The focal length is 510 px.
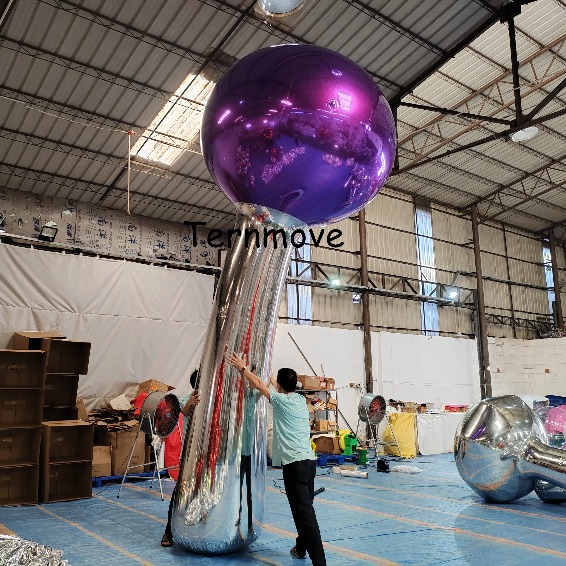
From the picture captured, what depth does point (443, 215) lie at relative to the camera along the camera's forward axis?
64.5ft

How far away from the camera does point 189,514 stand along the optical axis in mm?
3438

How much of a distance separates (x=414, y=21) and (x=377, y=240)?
26.1 ft

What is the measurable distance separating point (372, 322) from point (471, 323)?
17.0 feet

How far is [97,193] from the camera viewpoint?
518 inches

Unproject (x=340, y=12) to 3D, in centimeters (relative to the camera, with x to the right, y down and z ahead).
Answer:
(111, -520, 981)

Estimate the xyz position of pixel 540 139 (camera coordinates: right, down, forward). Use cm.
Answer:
(821, -456, 1628)

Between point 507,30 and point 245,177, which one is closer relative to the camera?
point 245,177

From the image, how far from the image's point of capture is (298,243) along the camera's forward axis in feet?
11.1

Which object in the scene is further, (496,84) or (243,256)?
(496,84)

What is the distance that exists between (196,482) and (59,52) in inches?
350

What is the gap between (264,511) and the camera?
14.3 ft

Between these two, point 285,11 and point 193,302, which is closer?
point 285,11

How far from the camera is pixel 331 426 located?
484 inches

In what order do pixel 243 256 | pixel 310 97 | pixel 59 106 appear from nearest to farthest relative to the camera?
pixel 310 97, pixel 243 256, pixel 59 106

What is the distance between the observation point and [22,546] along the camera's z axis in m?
2.81

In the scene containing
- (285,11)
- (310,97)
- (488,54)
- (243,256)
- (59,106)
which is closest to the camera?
(310,97)

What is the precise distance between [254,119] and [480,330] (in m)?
18.0

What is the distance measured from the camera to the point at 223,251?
48.1 ft

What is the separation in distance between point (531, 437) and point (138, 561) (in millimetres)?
4207

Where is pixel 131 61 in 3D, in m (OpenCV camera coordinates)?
(-2.88, -4.22, 9.73)

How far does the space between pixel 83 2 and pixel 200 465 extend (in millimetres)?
8408

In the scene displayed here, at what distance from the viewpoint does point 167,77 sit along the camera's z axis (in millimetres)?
10164
